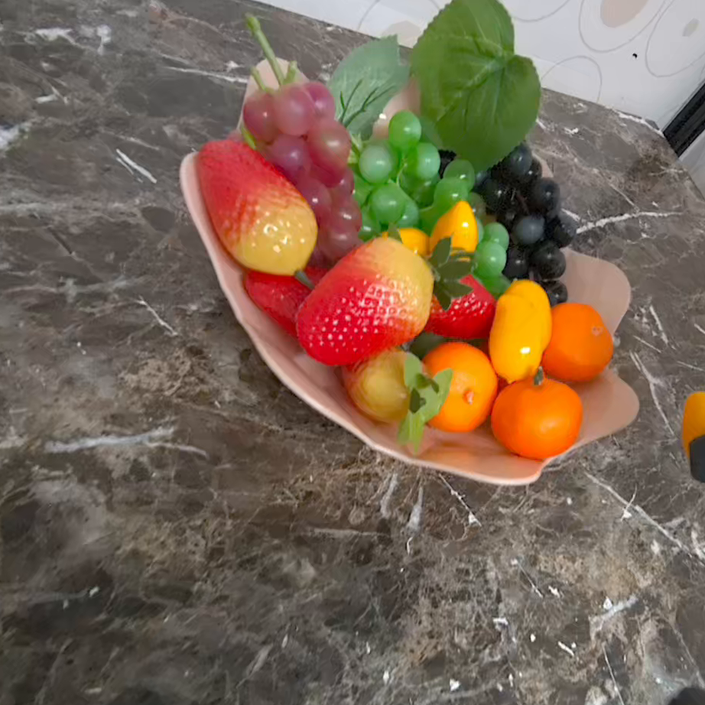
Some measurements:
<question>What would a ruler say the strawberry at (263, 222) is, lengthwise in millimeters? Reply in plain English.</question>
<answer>59 millimeters or so.</answer>
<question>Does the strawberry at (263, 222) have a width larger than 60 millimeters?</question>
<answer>No</answer>
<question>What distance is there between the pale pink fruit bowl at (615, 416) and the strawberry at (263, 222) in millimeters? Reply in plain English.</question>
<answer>Around 187 millimeters.</answer>
